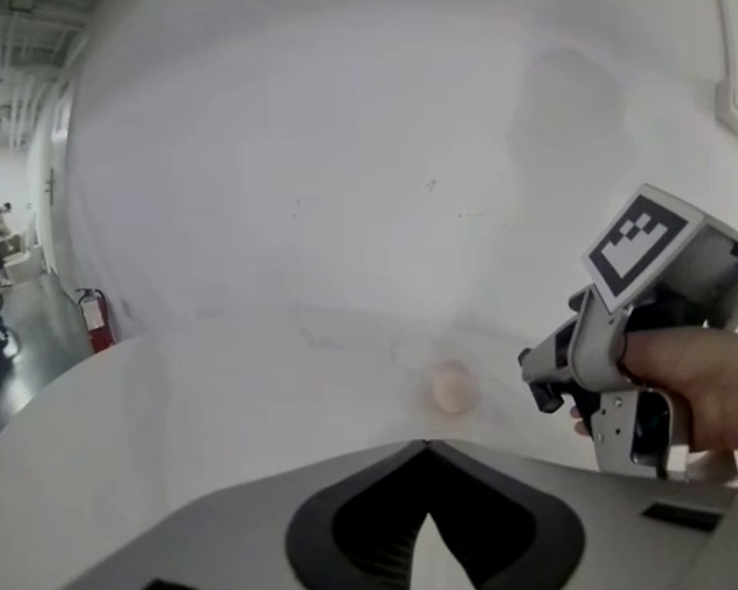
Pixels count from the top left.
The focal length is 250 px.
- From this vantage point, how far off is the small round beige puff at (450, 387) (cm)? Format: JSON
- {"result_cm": 22.0}
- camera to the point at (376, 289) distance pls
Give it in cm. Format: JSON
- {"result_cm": 44.0}
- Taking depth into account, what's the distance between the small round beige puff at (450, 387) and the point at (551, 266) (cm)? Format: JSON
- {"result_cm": 27.5}
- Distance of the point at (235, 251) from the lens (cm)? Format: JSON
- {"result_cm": 53.8}
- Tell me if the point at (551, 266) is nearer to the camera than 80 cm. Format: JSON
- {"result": true}
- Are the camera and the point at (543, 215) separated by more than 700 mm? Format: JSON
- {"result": false}
